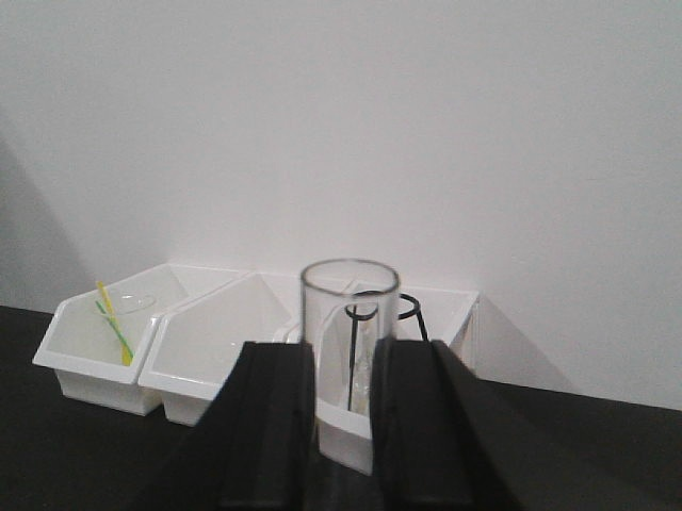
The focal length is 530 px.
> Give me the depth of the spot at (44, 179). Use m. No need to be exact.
0.89
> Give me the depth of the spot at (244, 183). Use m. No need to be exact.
0.74
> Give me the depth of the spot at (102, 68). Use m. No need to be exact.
0.79
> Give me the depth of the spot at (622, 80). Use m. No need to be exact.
0.54
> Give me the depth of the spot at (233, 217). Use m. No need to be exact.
0.76
